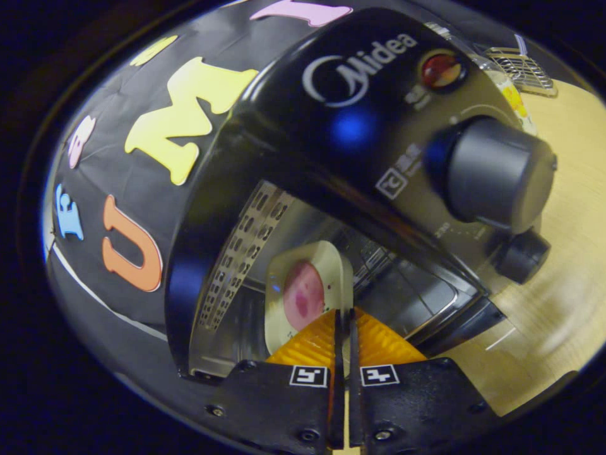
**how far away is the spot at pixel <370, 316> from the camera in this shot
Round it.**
0.12 metres

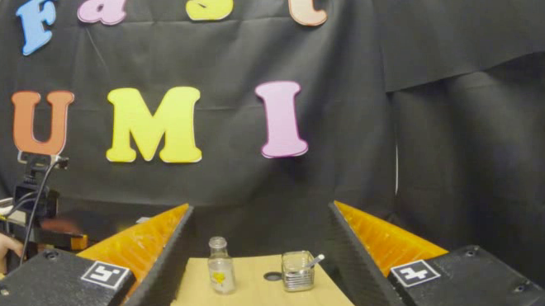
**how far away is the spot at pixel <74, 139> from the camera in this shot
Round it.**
0.78 metres

